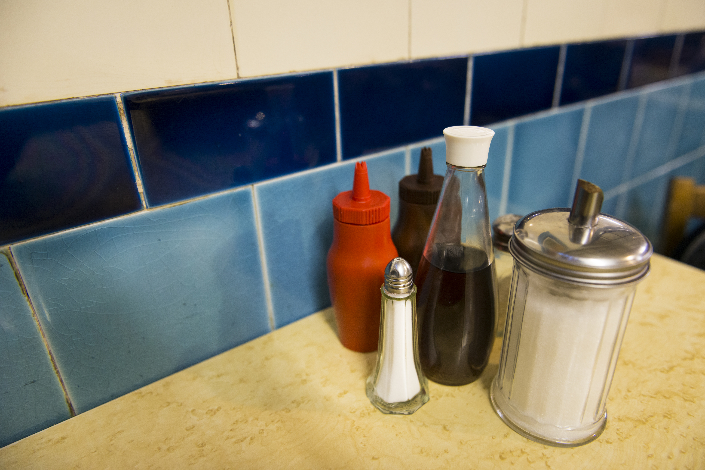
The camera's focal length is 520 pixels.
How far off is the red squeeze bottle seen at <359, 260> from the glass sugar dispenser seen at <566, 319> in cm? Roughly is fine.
around 16 cm
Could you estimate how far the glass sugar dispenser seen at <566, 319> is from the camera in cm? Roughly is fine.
around 33 cm
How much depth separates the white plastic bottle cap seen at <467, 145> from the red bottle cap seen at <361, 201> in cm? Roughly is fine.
around 6 cm
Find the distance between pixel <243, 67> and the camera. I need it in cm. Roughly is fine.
around 39 cm
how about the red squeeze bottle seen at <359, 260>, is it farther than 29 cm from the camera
yes
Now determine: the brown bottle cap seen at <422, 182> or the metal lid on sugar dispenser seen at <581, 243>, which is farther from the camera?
the brown bottle cap
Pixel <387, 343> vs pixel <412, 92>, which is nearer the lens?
pixel <387, 343>
